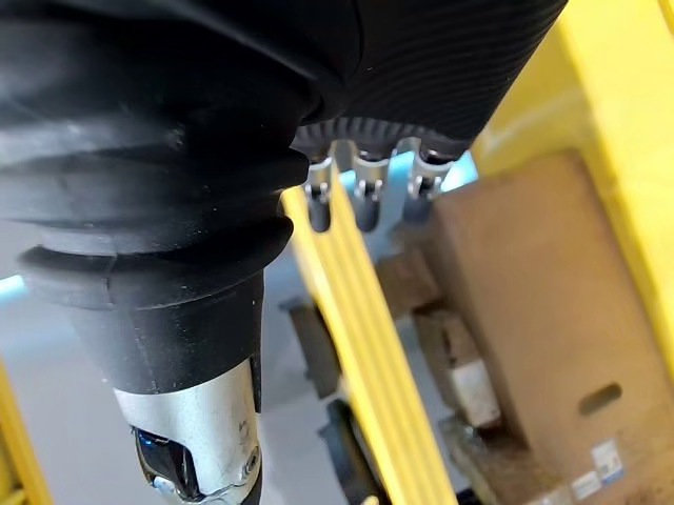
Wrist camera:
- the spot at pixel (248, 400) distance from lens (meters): 0.08
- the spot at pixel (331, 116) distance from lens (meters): 0.07
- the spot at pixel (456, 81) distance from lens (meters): 0.07
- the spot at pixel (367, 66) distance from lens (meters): 0.07
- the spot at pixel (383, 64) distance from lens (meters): 0.07
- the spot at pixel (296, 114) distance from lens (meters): 0.06
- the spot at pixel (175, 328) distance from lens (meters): 0.06
